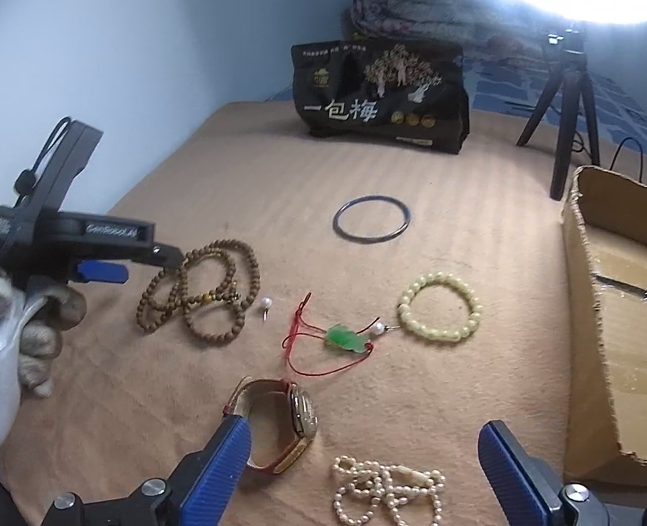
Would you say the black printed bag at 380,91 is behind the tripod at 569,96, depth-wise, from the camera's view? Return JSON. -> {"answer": true}
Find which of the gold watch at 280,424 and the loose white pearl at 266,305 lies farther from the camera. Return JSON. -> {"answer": "loose white pearl"}
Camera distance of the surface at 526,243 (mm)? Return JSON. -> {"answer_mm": 266}
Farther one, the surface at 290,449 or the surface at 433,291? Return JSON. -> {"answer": "surface at 433,291"}
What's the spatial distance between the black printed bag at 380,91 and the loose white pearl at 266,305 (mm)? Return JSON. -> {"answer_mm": 310}
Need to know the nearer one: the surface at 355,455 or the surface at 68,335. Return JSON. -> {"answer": "surface at 355,455"}
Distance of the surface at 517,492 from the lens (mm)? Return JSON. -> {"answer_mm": 63}
